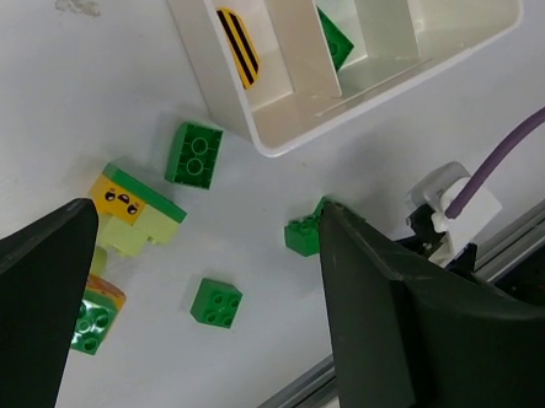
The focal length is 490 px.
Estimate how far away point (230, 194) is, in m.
0.409
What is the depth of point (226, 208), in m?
0.409
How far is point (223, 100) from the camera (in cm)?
33.9
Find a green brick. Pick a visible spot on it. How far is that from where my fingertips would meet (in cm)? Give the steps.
Where the fingertips would meet: at (199, 212), depth ≈ 14.9 cm
Green brick: at (196, 141), depth ≈ 37.1 cm
Forward = object depth - fingertip depth = 37.1 - 14.9 = 22.2 cm
Right of the fingertips ≈ -1.1 cm
Down from the fingertips ≈ -2.9 cm
Distance = √(forward² + right² + down²) = √(22.2² + (-1.1)² + (-2.9)²) = 22.4 cm
